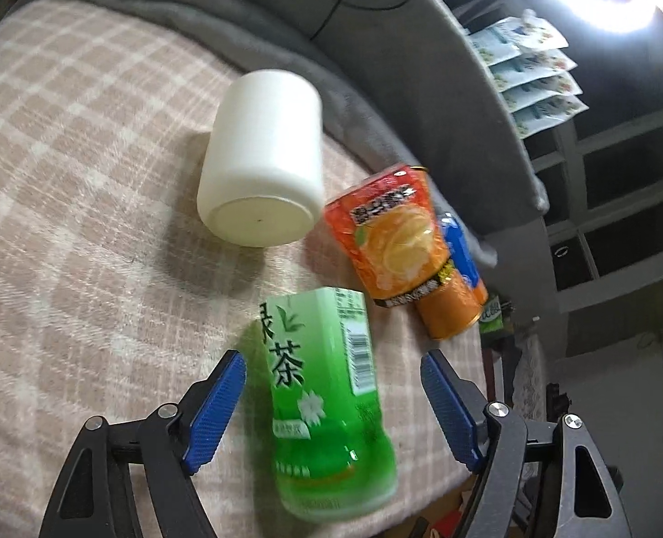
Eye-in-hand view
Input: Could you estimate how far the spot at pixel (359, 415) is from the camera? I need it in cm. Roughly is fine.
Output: 12 cm from the camera.
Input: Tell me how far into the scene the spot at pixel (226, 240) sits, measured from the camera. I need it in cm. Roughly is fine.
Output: Maybe 17 cm.
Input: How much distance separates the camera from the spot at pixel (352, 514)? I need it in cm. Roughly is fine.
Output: Around 9 cm.
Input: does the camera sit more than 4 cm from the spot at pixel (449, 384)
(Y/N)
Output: Y
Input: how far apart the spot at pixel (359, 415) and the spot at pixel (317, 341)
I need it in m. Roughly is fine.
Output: About 0.04 m.
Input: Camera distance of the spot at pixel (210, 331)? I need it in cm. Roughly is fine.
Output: It's about 14 cm away.
